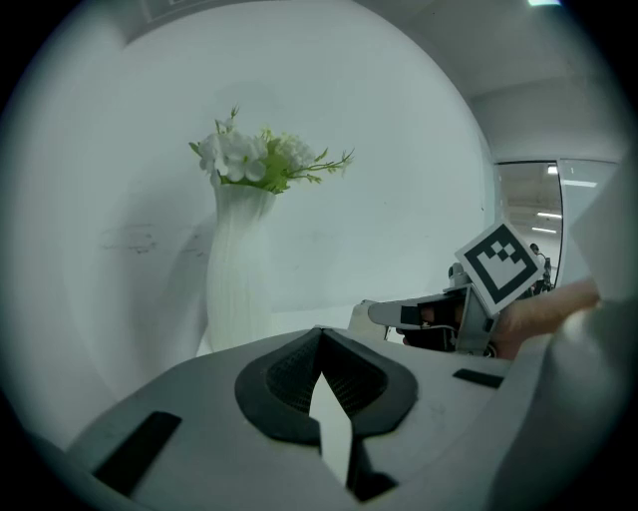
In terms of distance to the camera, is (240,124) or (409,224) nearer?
(240,124)

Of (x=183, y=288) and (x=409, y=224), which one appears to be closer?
(x=183, y=288)

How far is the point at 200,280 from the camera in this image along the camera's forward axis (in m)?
0.267

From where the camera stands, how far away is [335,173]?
35.1 cm

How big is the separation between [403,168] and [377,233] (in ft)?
0.860

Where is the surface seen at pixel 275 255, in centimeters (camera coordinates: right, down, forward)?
(-10.0, 0.1, 32.6)

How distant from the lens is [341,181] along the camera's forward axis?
36.0 centimetres

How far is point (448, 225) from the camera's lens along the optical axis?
622 millimetres

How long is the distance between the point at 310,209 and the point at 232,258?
232mm

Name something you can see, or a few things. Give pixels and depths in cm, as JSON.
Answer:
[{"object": "white ribbed vase", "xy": [236, 279], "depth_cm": 15.6}]

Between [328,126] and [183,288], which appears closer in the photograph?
[183,288]

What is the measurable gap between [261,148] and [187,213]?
9.55 inches

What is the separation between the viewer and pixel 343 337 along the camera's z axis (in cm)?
9.1

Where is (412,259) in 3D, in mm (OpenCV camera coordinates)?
(349, 21, 521)

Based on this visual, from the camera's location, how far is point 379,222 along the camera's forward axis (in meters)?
0.428

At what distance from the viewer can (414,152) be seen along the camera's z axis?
454 millimetres

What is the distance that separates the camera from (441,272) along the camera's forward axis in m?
0.651

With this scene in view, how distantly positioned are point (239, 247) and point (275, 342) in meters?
0.113
